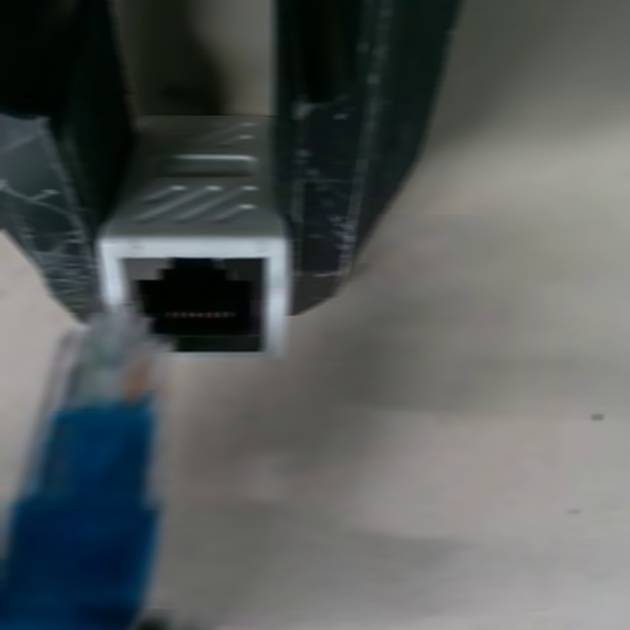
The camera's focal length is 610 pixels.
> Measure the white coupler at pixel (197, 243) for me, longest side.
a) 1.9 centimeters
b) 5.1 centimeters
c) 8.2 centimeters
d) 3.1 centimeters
d
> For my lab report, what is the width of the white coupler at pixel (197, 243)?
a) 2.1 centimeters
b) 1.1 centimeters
a
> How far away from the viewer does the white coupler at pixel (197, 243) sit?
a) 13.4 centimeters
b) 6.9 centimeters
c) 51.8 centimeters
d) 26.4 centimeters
b
